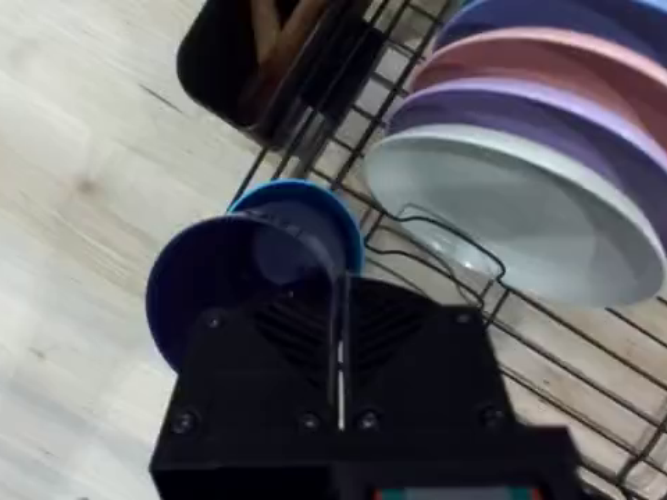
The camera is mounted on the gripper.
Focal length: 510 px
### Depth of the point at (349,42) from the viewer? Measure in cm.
About 33.1cm

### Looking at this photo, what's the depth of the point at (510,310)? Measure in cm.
About 39.0cm

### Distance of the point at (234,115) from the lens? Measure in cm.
About 30.3cm

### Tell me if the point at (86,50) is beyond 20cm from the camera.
Yep

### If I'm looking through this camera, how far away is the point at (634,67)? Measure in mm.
About 210mm

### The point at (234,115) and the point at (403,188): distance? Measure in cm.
About 11.8cm

